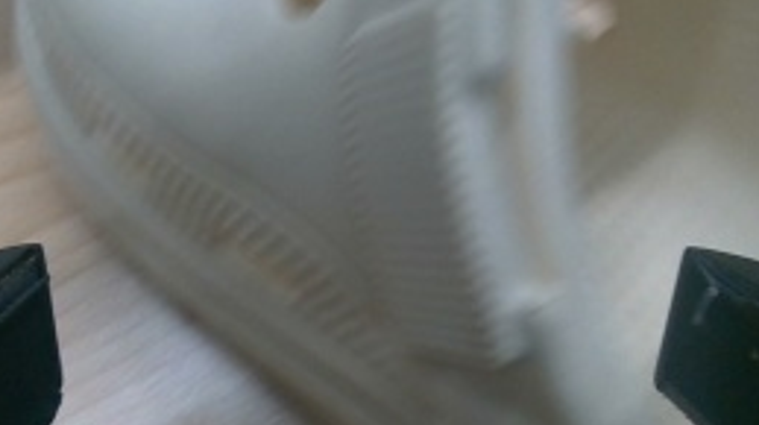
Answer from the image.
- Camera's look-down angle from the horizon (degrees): 61
